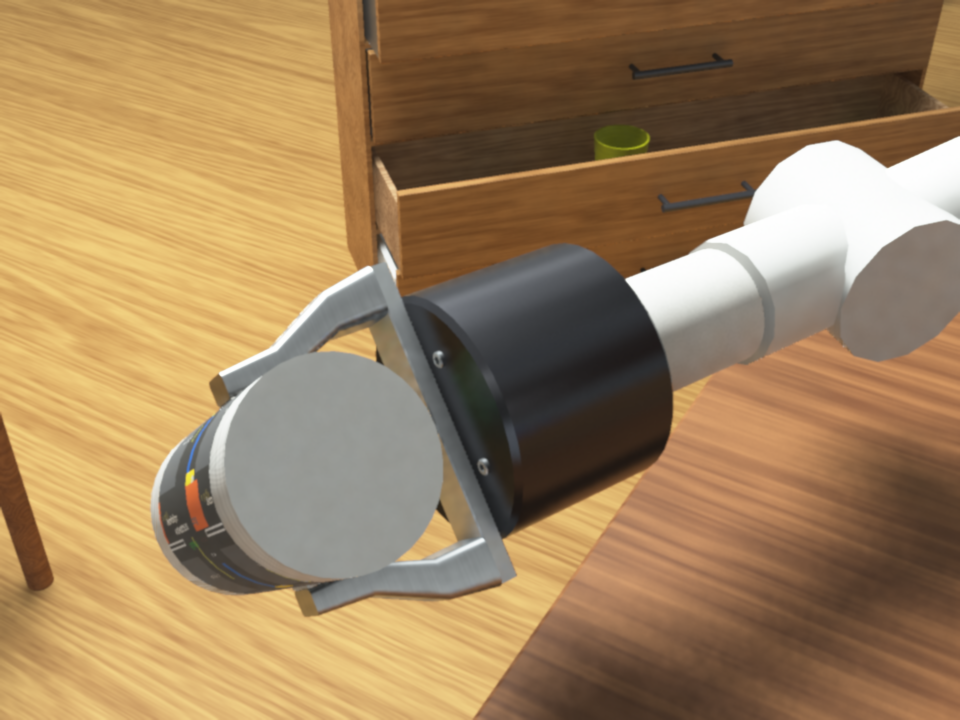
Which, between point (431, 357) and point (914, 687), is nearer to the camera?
point (431, 357)

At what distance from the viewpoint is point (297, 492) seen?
0.856ft

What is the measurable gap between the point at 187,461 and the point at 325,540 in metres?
0.055

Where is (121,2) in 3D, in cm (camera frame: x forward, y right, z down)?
(267.3, -82.8, -82.6)

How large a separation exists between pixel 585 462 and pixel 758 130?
5.014 feet

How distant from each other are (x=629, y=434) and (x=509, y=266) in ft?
0.208

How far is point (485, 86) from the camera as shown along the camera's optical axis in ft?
4.908

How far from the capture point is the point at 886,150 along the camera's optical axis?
160.5 centimetres

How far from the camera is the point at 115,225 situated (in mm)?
1867

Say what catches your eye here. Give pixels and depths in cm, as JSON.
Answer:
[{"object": "bottle", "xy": [300, 479], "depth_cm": 26.2}]

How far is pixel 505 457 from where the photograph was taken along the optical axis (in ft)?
1.071

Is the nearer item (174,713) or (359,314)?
(359,314)

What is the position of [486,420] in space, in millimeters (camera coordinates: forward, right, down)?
(329, 2, 17)

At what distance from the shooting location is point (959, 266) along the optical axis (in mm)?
422

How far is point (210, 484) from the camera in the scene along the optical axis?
0.878ft

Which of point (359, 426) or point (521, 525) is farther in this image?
point (521, 525)

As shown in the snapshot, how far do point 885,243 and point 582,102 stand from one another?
119.2 cm

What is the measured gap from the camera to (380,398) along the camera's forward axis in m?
0.274
